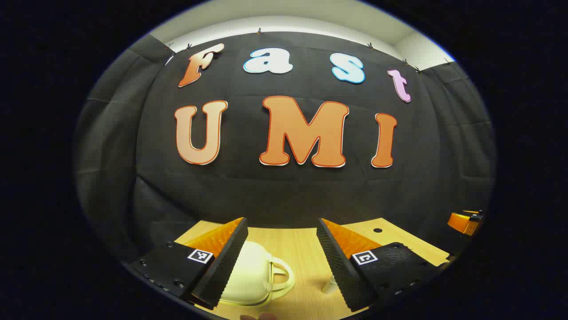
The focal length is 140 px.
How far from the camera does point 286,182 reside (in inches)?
23.85

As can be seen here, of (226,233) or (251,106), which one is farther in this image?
(251,106)

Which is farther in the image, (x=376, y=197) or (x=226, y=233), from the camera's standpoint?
(x=376, y=197)

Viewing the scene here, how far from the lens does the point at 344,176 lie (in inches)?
22.62

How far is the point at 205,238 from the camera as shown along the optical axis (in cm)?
9.3

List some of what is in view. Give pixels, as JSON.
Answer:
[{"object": "table", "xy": [301, 249]}, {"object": "small bottle", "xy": [329, 285]}, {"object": "cream suitcase", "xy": [253, 275]}]

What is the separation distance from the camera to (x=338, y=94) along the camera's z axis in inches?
19.60

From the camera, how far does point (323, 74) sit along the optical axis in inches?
19.20

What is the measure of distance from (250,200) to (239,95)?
0.541 metres

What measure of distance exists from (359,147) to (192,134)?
76.3 cm

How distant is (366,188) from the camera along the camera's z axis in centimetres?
57.7

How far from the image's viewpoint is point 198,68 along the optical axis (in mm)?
498

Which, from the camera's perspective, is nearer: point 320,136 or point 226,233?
point 226,233

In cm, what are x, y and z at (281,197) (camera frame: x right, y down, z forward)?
(-1.0, 17.7, 62.6)

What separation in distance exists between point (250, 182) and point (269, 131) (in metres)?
0.267

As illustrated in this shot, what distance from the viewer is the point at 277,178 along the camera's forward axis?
0.606 metres

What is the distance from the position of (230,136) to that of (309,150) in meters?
0.343

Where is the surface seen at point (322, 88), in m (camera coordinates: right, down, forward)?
(0.163, -0.354, 0.502)
